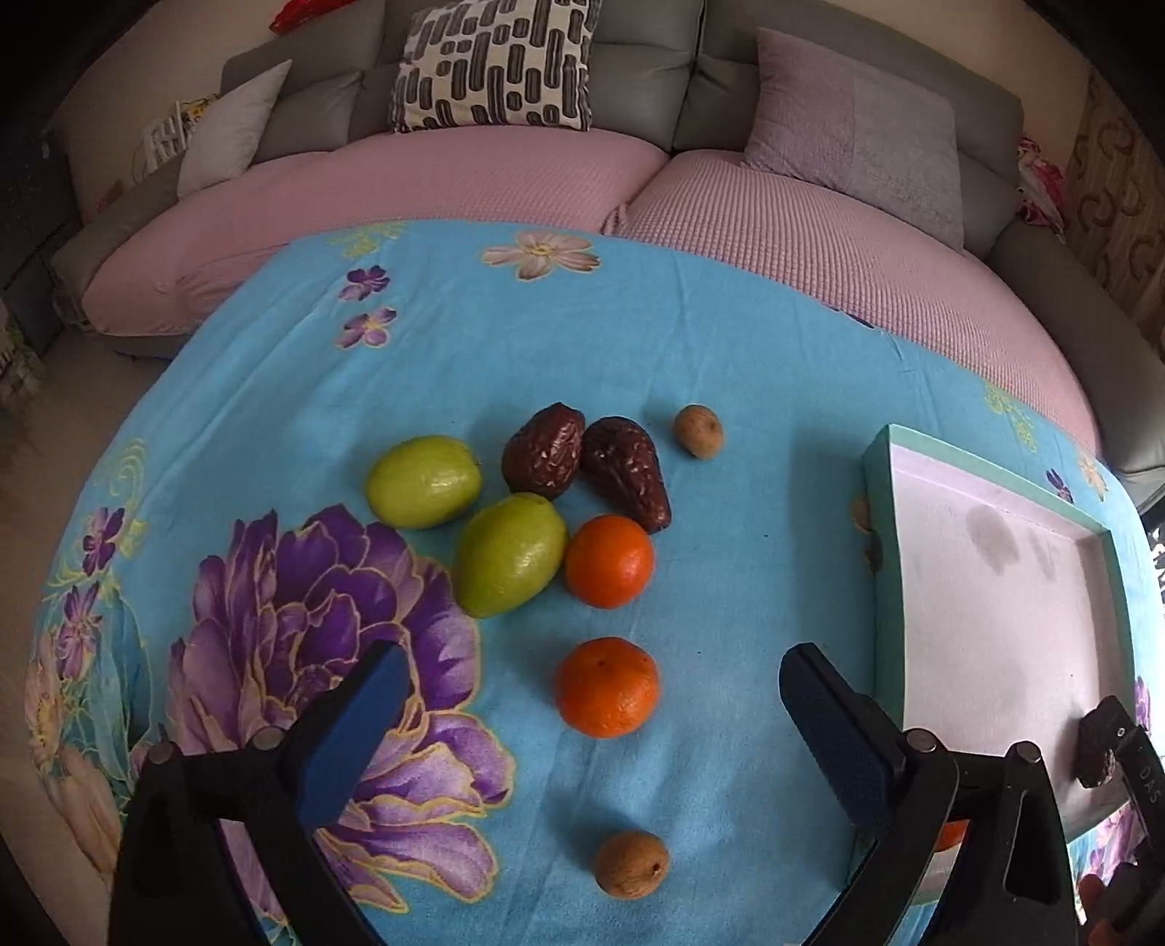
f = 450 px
The small brown fruit has a width of 26 mm.
In this image, the depth of the small brown fruit is roughly 201 mm.
Of the orange and the green-rimmed white tray, nearest the camera position is the orange.
